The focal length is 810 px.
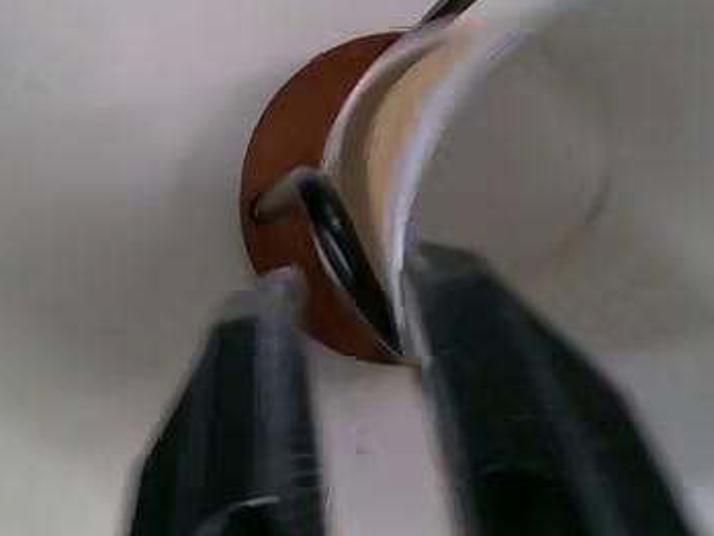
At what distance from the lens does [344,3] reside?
0.238m

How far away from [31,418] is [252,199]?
9.0 centimetres

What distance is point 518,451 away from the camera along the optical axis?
2.71 inches

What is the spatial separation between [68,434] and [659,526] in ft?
0.646

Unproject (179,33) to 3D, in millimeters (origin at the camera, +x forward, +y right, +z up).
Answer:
(228, -51, 68)

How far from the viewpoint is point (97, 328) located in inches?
8.97

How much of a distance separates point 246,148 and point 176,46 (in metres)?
0.035

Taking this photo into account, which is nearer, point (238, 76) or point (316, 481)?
point (316, 481)

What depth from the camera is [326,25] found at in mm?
237

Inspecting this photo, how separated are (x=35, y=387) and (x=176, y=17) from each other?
0.374ft

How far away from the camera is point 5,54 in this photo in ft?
0.718

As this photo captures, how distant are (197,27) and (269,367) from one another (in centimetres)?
17.4

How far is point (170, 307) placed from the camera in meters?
0.232

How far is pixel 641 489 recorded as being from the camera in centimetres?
6.7

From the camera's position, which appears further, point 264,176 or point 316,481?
point 264,176

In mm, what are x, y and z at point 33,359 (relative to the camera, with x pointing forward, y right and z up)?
(224, -93, -26)

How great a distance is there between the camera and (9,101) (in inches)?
8.62

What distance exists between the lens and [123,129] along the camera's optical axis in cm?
22.6

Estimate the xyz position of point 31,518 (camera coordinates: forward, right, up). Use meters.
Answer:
(0.228, -0.095, -0.073)
